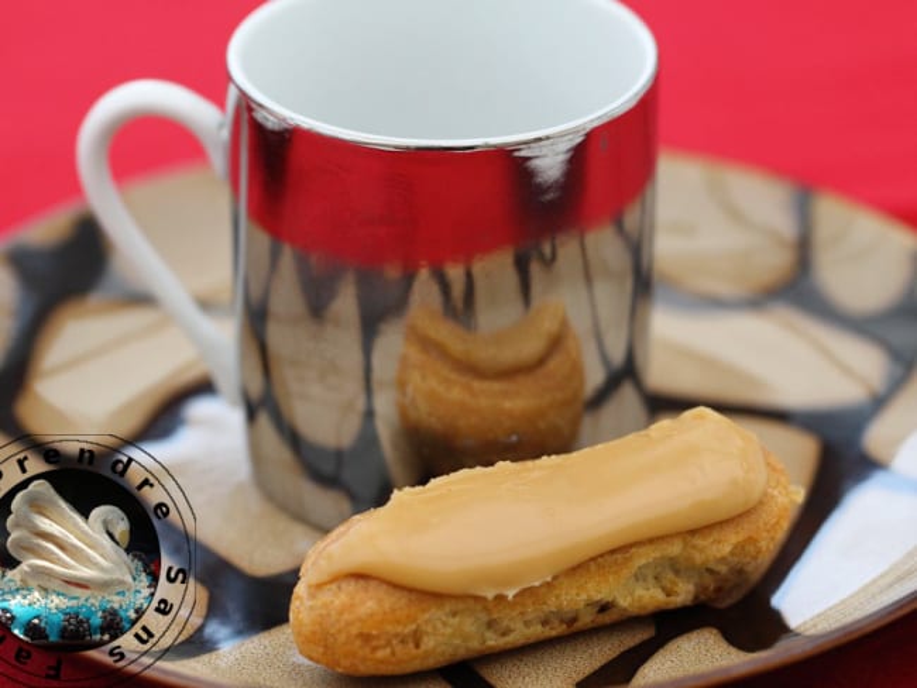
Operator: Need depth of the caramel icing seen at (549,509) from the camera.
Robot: 30.3cm
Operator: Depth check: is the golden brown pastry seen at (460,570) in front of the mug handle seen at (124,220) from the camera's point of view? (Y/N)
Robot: Y
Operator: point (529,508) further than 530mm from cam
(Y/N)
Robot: N
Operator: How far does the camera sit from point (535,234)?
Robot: 31.6cm
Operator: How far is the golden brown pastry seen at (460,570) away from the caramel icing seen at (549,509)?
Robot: 1.6cm
